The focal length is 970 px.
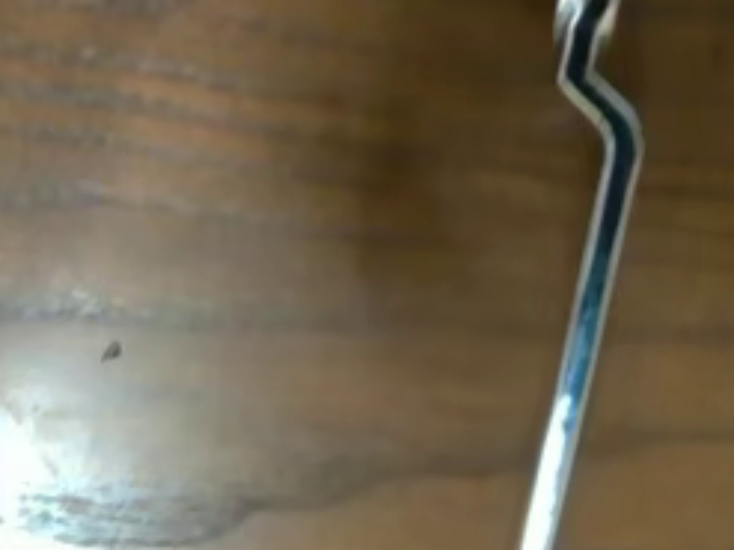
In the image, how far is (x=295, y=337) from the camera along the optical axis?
15.5cm

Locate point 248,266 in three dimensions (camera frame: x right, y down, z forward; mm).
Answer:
(-18, -1, 152)

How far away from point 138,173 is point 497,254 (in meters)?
0.06

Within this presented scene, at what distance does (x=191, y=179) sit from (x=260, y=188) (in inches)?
0.41

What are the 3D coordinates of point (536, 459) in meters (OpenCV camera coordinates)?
(0.029, 0.031, 0.161)

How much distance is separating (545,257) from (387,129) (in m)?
0.03

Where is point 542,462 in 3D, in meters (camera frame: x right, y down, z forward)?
(0.030, 0.032, 0.161)

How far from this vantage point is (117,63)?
0.14 meters

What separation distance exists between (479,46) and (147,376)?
0.07 metres

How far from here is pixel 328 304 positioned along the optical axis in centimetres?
15.4

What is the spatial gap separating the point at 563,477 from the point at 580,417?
0.01 m

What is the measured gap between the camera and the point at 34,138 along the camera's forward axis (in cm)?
14.6

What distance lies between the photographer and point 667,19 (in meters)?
0.15

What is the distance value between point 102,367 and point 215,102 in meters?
0.04

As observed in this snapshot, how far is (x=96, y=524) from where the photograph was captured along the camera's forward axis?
0.16m

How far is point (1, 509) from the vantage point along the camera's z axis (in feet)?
0.52

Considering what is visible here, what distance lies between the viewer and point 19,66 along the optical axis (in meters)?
0.14

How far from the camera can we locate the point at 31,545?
16.0 cm
